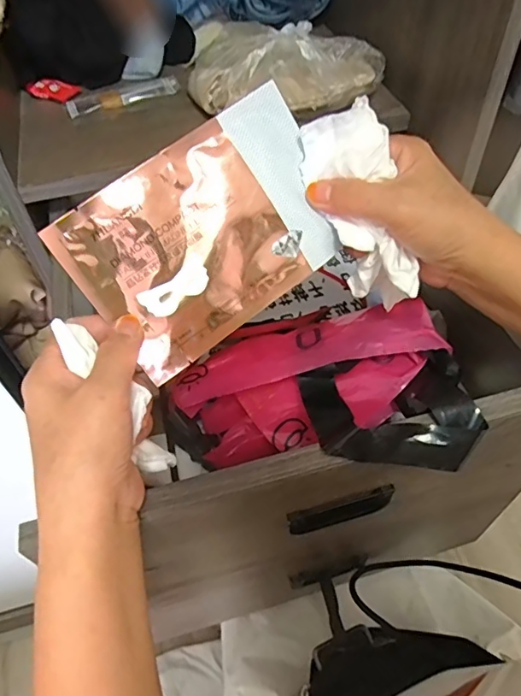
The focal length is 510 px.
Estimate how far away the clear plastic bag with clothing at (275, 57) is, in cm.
48.3
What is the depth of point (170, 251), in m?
0.293
